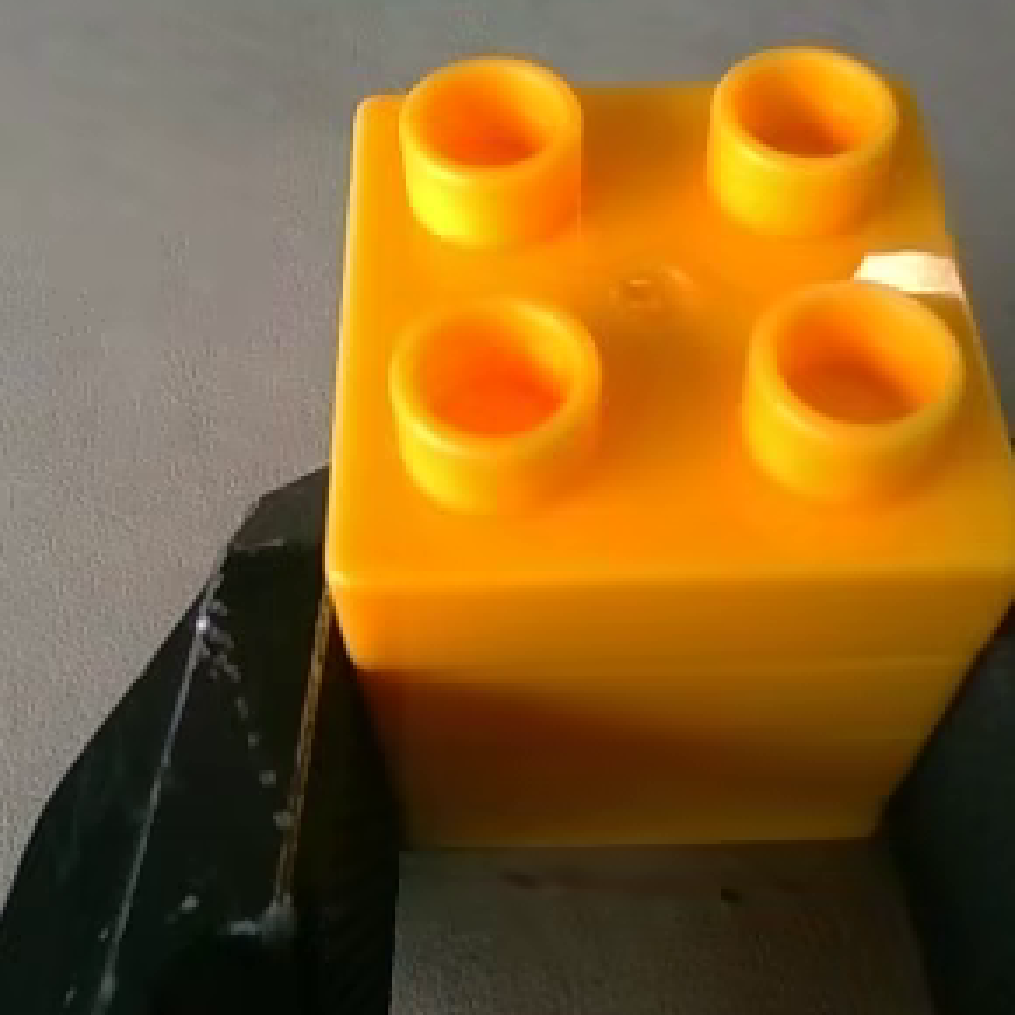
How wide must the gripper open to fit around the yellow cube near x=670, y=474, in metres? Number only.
0.034
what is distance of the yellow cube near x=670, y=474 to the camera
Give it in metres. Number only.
0.068
